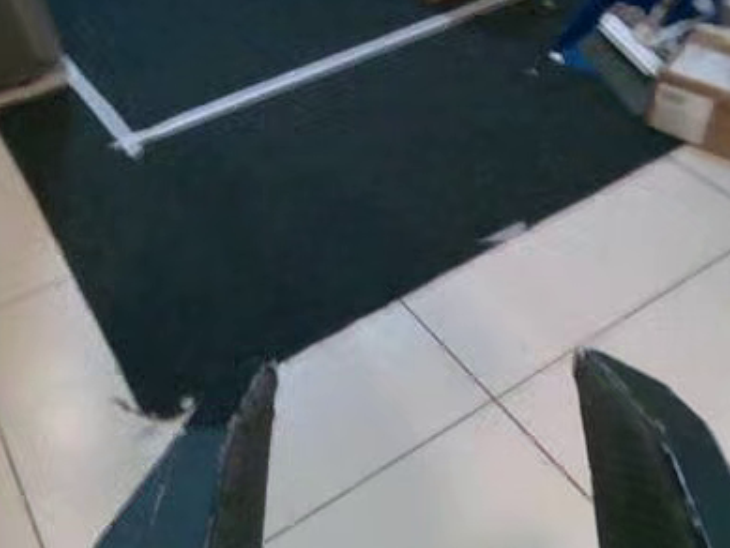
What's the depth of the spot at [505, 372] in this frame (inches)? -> 37.8 inches
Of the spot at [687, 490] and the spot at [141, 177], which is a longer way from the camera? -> the spot at [141, 177]
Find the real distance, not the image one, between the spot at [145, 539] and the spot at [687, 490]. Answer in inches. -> 2.1 inches
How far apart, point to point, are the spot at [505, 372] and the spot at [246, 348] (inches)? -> 13.2 inches
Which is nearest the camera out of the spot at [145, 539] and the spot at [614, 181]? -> the spot at [145, 539]
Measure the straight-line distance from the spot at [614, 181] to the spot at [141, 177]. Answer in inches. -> 29.6 inches
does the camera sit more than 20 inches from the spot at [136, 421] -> yep
